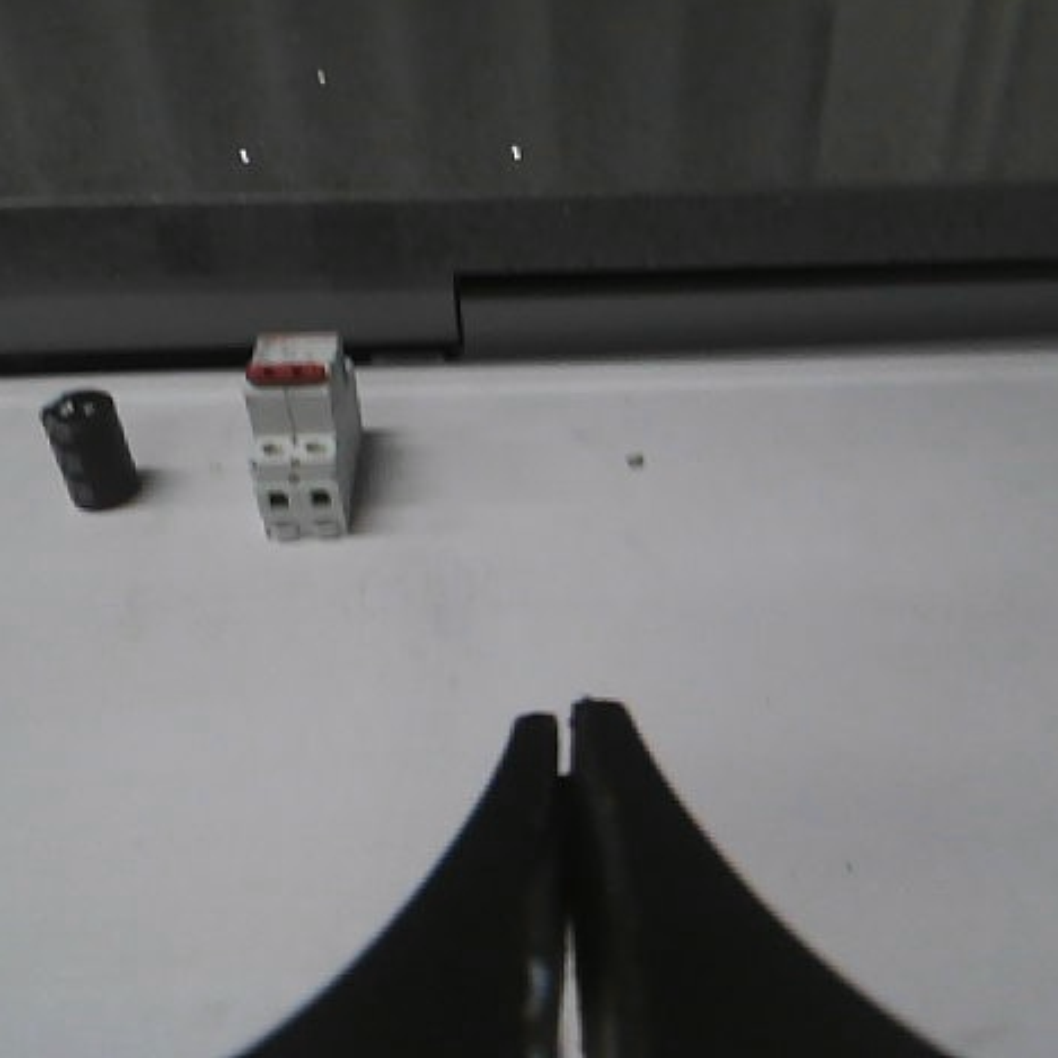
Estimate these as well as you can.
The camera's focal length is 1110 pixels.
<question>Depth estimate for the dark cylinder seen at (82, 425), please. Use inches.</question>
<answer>18.5 inches, roughly.</answer>
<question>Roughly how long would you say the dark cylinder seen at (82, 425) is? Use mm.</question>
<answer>52 millimeters end to end.</answer>
